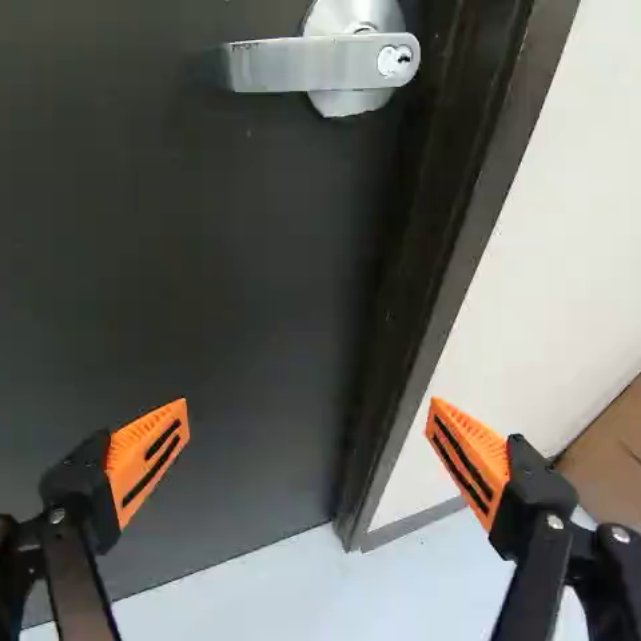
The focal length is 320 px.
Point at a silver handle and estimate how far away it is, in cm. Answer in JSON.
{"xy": [351, 60], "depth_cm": 18.2}
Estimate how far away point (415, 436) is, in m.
0.503
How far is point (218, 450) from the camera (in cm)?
48.5
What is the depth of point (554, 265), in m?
0.347
